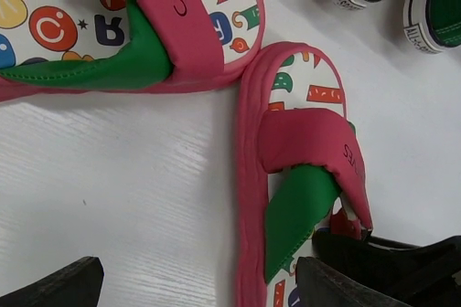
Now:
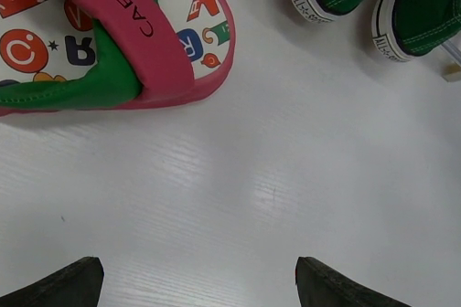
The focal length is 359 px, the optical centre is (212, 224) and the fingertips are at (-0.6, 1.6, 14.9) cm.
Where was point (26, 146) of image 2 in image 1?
[51, 127]
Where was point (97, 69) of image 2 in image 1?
[129, 47]
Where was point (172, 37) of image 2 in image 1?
[205, 17]
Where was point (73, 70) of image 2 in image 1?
[102, 50]
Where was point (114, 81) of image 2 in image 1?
[146, 60]
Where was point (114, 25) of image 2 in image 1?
[148, 2]
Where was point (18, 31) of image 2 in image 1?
[49, 8]
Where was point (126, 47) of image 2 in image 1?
[160, 26]
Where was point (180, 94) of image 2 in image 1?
[208, 79]
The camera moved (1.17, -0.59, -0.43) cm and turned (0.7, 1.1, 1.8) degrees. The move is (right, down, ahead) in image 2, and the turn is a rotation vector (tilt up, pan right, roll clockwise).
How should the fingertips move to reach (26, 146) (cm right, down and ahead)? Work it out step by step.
In image 1: (51, 127)
Lens distortion: small
Without the rotation = (51, 127) rotated by (-0.7, -1.1, -1.8) degrees = (40, 136)
Parallax in x = 40 - 26 = 14 px
Pixels from centre = 40 - 212 = -172 px
Depth = (focal length × move right - pixels from centre × move ahead) / parallax = (359 × 1.17 - (-172) × (-0.43)) / 14 = (420.03 - 73.96) / 14 = 346.07 / 14 = 24.7 cm
Right of the camera = (x - centre x) × depth / focal length = (26 - 212) × 24.7 / 359 = -12.8 cm
Down from the camera = (y - centre y) × depth / focal length = (146 - 224) × 24.7 / 359 = -5.4 cm
From the fingertips = (right, down, depth) - fingertips = (-12.8, -5.4, 24.7) - (-0.6, 1.6, 14.9) = (-12.2, -7.0, 9.8) cm
Between the fingers? no
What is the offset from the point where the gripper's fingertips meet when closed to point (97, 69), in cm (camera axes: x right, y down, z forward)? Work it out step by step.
In image 1: (129, 47)
Lens distortion: small
Without the rotation = (129, 47) rotated by (-0.7, -1.1, -1.8) degrees = (117, 54)
Parallax in x = 117 - 97 = 20 px
Pixels from centre = 117 - 212 = -95 px
Depth = (focal length × move right - pixels from centre × move ahead) / parallax = (359 × 1.17 - (-95) × (-0.43)) / 20 = (420.03 - 40.85) / 20 = 379.18 / 20 = 19.0 cm
Right of the camera = (x - centre x) × depth / focal length = (97 - 212) × 19.0 / 359 = -6.1 cm
Down from the camera = (y - centre y) × depth / focal length = (69 - 224) × 19.0 / 359 = -8.2 cm
From the fingertips = (right, down, depth) - fingertips = (-6.1, -8.2, 19.0) - (-0.6, 1.6, 14.9) = (-5.5, -9.8, 4.1) cm
Between the fingers? no
